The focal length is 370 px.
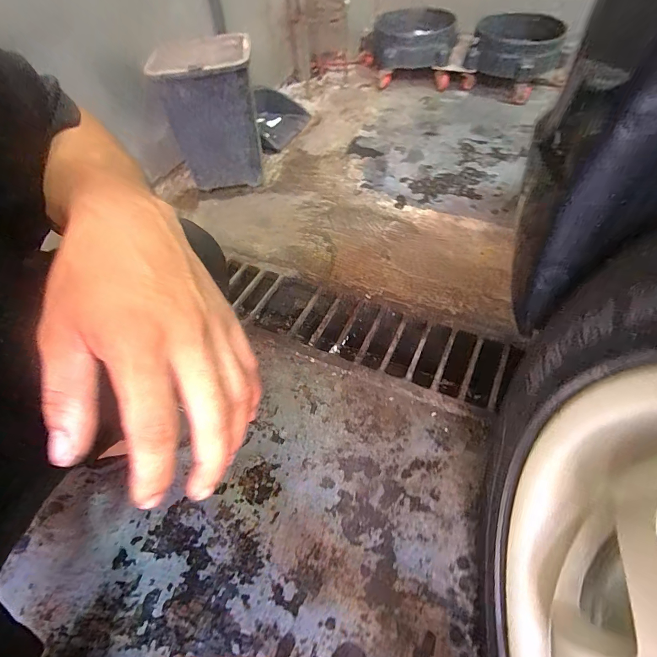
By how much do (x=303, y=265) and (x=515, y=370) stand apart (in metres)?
0.502

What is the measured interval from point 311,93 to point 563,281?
53.89 inches

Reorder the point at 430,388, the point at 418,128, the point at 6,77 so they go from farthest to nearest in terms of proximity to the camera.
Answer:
the point at 418,128 > the point at 430,388 > the point at 6,77

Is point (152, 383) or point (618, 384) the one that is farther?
point (618, 384)

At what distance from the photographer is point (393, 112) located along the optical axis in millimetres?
1321

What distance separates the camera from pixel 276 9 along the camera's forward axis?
1284 millimetres

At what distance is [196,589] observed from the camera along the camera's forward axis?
501 millimetres

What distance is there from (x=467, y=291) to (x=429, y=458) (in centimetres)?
38.7

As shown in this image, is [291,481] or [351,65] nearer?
[291,481]

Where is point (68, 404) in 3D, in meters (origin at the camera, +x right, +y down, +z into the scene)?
(-0.119, 0.035, 0.167)

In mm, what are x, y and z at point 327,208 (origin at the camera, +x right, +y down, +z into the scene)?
(-3, -317, 1010)

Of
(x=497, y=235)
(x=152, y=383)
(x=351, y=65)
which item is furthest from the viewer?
(x=351, y=65)

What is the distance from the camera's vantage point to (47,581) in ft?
1.585

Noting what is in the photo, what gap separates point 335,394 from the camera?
2.217ft

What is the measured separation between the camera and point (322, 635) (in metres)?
0.464

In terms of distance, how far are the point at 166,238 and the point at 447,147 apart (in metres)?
1.171

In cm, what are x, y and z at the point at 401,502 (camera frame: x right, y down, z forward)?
(11.1, 26.6, 56.0)

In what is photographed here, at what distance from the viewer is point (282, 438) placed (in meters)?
0.630

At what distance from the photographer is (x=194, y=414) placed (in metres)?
0.180

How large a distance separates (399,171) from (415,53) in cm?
55.4

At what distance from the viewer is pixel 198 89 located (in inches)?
34.92

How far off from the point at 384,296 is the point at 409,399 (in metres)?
0.252

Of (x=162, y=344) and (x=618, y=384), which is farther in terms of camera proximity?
(x=618, y=384)
